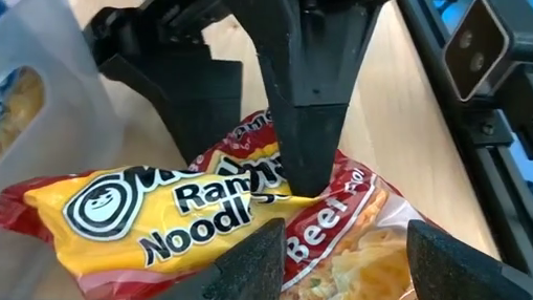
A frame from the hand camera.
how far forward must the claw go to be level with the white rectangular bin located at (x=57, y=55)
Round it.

0.03 metres along the approach axis.

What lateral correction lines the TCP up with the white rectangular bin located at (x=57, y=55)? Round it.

It's 0.11 metres left.

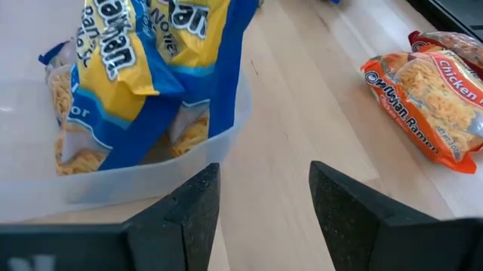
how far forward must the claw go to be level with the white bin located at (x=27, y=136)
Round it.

0.07 metres along the approach axis.

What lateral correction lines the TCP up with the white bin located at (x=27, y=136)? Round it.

It's 0.17 metres left.

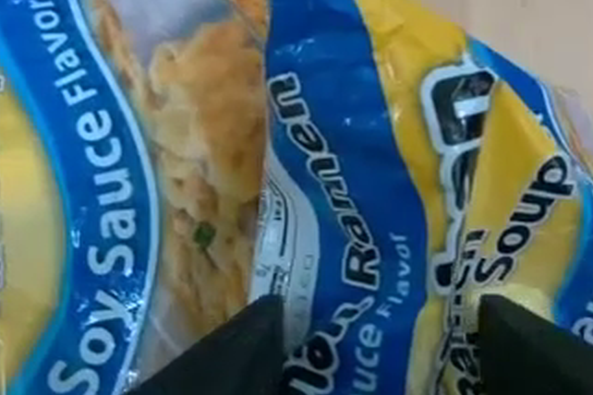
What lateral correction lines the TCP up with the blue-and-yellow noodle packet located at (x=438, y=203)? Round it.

It's 0.01 metres right.

